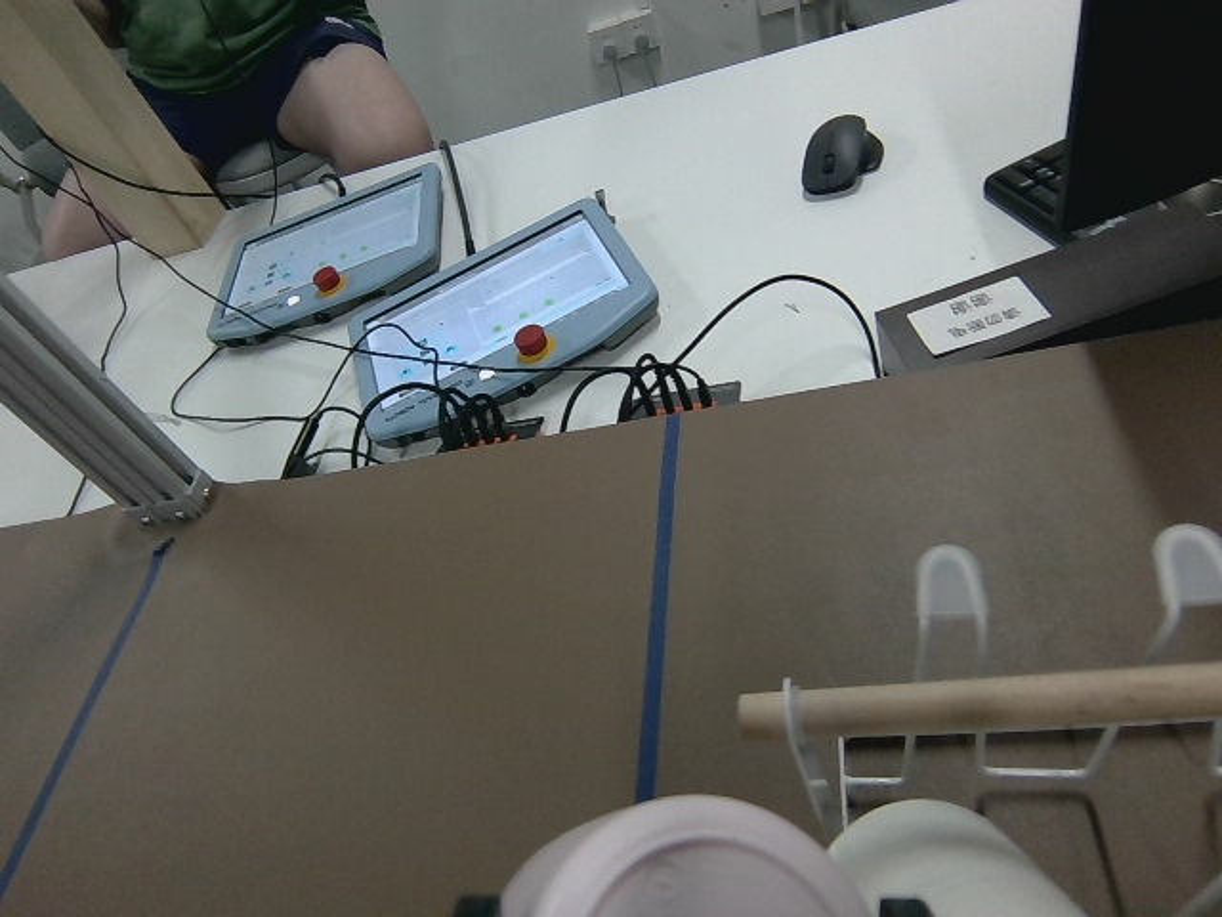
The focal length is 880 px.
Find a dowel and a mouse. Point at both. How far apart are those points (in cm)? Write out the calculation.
Dowel: pixel (1148, 692), depth ≈ 22.4 cm
Mouse: pixel (842, 151), depth ≈ 85.5 cm
Offset in the image plane ≈ 36.5 cm
Depth offset = 85.5 − 22.4 = 63.1 cm
Distance = √(offset in the image plane² + depth offset²) = √(36.5² + 63.1²) = 72.9 cm
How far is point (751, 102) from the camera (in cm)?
103.5
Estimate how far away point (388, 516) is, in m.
0.619
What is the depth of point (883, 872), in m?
0.252
